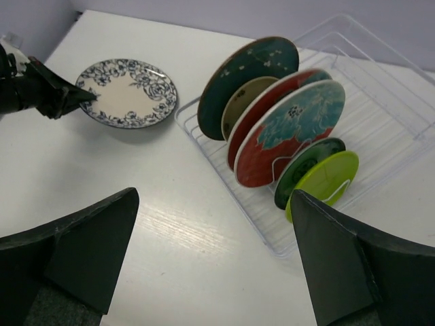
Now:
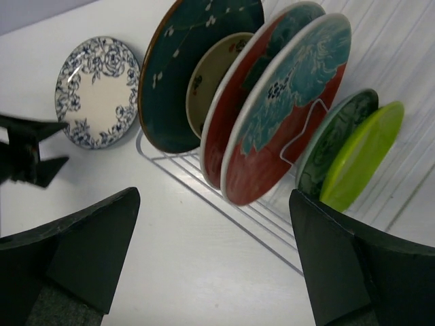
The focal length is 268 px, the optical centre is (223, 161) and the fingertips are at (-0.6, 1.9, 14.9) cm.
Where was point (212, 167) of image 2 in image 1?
[234, 144]
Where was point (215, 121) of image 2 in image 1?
[251, 111]
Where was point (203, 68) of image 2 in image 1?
[248, 87]
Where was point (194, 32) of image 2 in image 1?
[256, 63]
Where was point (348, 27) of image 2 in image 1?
[343, 102]
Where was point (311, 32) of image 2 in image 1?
[327, 87]
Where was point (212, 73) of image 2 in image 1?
[251, 92]
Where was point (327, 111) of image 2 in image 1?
[311, 145]
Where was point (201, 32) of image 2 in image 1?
[259, 66]
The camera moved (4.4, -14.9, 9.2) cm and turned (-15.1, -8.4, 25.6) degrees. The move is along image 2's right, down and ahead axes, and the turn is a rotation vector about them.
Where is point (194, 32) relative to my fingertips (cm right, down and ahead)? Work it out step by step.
Same point in image 1: (256, 63)
Lens distortion: small
With the camera's turn undone = (256, 63) rotated by (15.1, 8.4, -25.6) degrees = (232, -44)
Shift in y = -44 - 32 = -76 px
Pixels from centre = -44 - 161 = -205 px
Depth = (focal length * move down - pixels from centre * move ahead) / shift = (268 * (-14.9) - (-205) * 9.2) / (-76) = (-3993.2 - (-1886)) / (-76) = -2107.2 / (-76) = 27.7 cm
Right of the camera = (x - centre x) * depth / focal length = (194 - 223) * 27.7 / 268 = -3.0 cm
Down from the camera = (y - centre y) * depth / focal length = (32 - 161) * 27.7 / 268 = -13.3 cm
From the fingertips = (right, down, depth) - fingertips = (-3.0, -13.3, 27.7) - (-0.6, 1.9, 14.9) = (-2.4, -15.2, 12.8) cm
Would closing now pinch that exact spot? no
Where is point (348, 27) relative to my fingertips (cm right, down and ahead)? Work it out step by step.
Same point in image 1: (343, 102)
Lens distortion: small
With the camera's turn undone = (343, 102) rotated by (15.1, 8.4, -25.6) degrees = (349, -54)
Shift in y = -54 - 27 = -81 px
Pixels from centre = -54 - 161 = -215 px
Depth = (focal length * move down - pixels from centre * move ahead) / shift = (268 * (-14.9) - (-215) * 9.2) / (-81) = (-3993.2 - (-1978)) / (-81) = -2015.2 / (-81) = 24.9 cm
Right of the camera: about 11.7 cm
Down from the camera: about -12.7 cm
From the fingertips = (right, down, depth) - fingertips = (11.7, -12.7, 24.9) - (-0.6, 1.9, 14.9) = (12.3, -14.6, 10.0) cm
Would closing now pinch that exact spot? no
